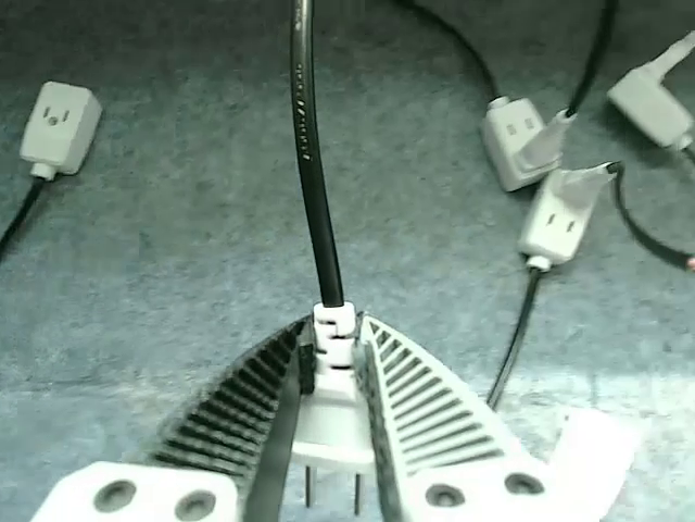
Measured from the camera, the farther of pixel (616, 134) and pixel (540, 406) is pixel (616, 134).
The distance from pixel (654, 174) to pixel (349, 285) is 20.4 cm.
From where the picture was taken, pixel (111, 223) is about 29.3 cm away.
